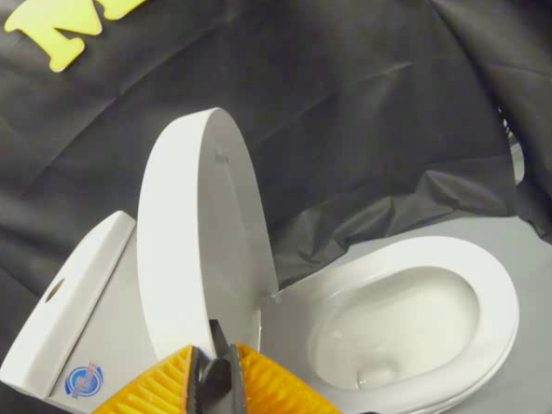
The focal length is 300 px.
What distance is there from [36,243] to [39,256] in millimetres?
74

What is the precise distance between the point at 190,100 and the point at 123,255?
1.784ft

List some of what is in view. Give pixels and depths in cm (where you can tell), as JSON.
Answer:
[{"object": "raised toilet lid", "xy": [194, 232]}, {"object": "tank", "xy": [68, 307], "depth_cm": 27.9}]

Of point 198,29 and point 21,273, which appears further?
point 21,273

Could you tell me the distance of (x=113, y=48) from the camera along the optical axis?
24.24 inches

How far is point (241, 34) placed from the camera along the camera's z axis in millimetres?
676

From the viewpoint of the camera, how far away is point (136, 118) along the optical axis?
74.6cm

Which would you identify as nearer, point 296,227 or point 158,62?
point 158,62

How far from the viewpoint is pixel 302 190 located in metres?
0.974

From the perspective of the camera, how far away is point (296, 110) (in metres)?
0.829

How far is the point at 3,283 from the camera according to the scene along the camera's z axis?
2.738 feet

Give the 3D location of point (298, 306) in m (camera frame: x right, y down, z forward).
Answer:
(0.044, 0.192, 0.490)

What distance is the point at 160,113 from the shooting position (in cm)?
75.6

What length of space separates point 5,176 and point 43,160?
0.598 ft

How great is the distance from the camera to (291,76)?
770 mm

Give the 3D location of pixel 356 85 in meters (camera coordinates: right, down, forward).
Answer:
(0.252, -0.406, 0.794)

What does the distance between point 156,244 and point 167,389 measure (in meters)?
0.079
